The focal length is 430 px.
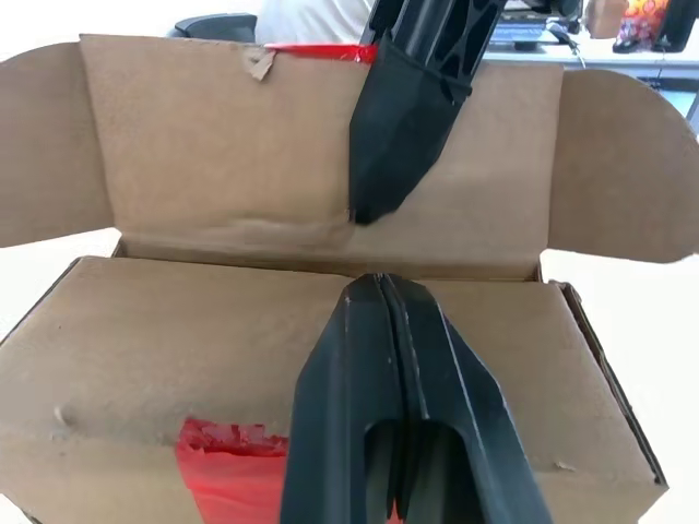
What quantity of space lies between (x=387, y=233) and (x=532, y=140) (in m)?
0.04

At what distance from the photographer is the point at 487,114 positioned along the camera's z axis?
0.11m

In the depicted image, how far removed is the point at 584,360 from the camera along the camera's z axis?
94 mm

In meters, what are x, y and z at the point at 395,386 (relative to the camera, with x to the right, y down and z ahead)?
(0.006, 0.017, 0.060)

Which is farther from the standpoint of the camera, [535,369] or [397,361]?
[535,369]

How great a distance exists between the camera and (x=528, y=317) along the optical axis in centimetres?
10.4

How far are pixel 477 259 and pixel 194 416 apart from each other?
0.263 feet

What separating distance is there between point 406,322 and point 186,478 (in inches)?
2.01

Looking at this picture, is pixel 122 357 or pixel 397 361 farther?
pixel 122 357

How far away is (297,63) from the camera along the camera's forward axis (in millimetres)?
103

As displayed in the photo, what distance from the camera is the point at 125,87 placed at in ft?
0.36

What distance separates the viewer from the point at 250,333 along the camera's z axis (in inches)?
3.95

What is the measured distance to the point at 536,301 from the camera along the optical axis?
0.11 m

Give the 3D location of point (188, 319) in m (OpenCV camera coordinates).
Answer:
(-0.039, 0.013, 0.105)

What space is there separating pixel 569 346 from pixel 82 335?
11.3 centimetres

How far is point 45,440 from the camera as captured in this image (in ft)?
0.28

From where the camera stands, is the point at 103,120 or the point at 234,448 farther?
the point at 103,120

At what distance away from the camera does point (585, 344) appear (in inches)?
3.82

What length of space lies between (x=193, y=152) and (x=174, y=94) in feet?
0.05

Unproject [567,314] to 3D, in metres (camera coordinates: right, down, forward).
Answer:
(0.054, 0.012, 0.106)

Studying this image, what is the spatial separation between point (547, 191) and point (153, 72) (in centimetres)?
10.8
